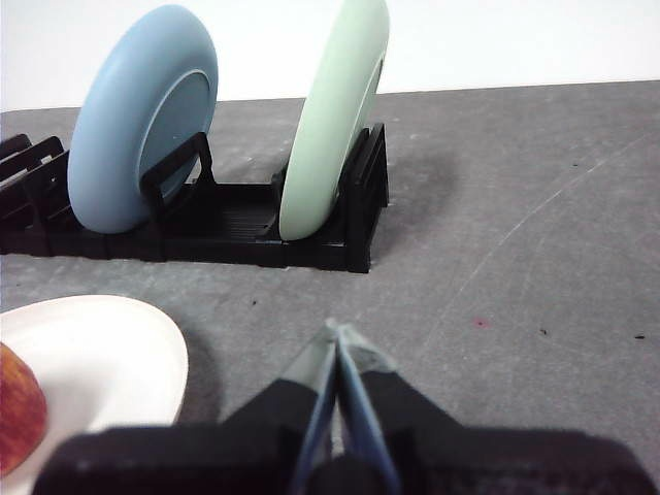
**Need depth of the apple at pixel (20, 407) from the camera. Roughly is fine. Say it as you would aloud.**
Two hundred thirty-one millimetres

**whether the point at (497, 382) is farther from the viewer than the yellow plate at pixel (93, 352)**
No

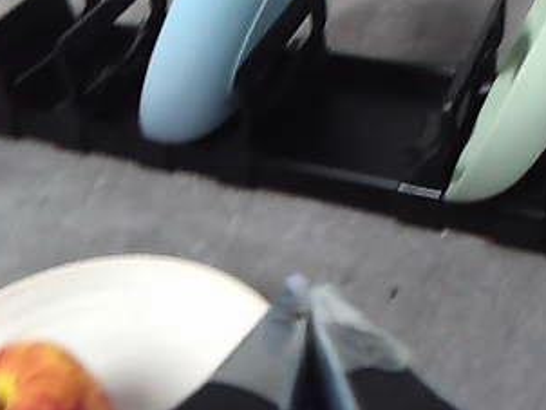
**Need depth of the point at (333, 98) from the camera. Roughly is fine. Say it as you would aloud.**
Five hundred four millimetres

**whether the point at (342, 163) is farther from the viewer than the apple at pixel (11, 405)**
Yes

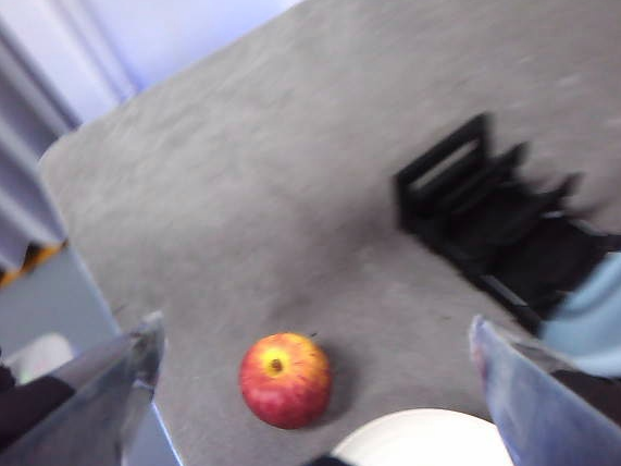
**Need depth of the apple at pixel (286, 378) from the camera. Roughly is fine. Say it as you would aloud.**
Three hundred seventy-six millimetres

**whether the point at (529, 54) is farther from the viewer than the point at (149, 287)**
Yes

